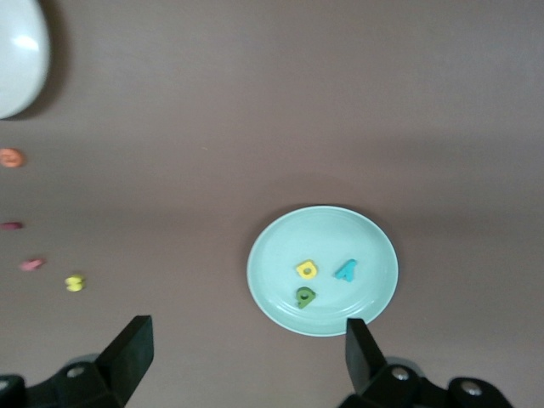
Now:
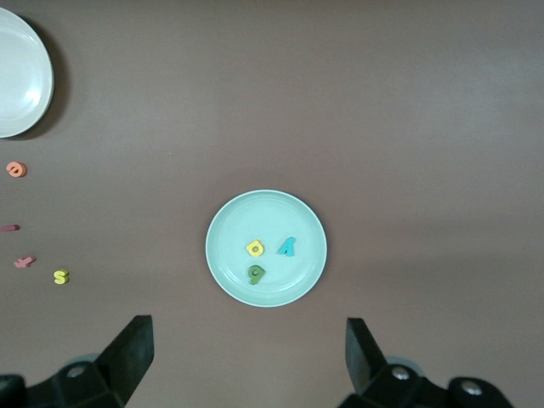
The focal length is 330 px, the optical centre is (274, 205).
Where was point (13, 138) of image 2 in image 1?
[4, 119]
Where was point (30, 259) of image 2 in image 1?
[38, 262]
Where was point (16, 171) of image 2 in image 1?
[12, 160]
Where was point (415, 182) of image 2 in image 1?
[521, 203]
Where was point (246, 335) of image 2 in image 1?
[286, 357]
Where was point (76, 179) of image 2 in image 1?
[86, 174]
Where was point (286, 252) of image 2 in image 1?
[344, 275]
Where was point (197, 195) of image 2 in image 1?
[238, 202]
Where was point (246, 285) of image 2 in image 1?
[292, 308]
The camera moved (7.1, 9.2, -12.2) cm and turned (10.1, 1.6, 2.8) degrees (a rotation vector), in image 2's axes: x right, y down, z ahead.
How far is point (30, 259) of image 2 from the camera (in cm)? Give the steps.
Match in image 1: (38, 262)
Lens distortion: small
Corrected for the turn = (38, 262) rotated by (-10.1, -1.6, -2.8) degrees = (16, 339)
Shift in y = 339 - 259 = 80 px
Pixels from centre = 339 - 205 = 134 px
Depth = (focal length * move down - pixels from centre * move ahead) / shift = (330 * 9.2 - 134 * (-12.2)) / 80 = (3036 - (-1634.8)) / 80 = 4670.8 / 80 = 58.4 cm
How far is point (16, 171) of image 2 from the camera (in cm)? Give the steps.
Match in image 1: (12, 160)
Lens distortion: small
Corrected for the turn = (12, 160) rotated by (-10.1, -1.6, -2.8) degrees = (-2, 231)
Shift in y = 231 - 171 = 60 px
Pixels from centre = 231 - 205 = 26 px
Depth = (focal length * move down - pixels from centre * move ahead) / shift = (330 * 9.2 - 26 * (-12.2)) / 60 = (3036 - (-317.2)) / 60 = 3353.2 / 60 = 55.9 cm
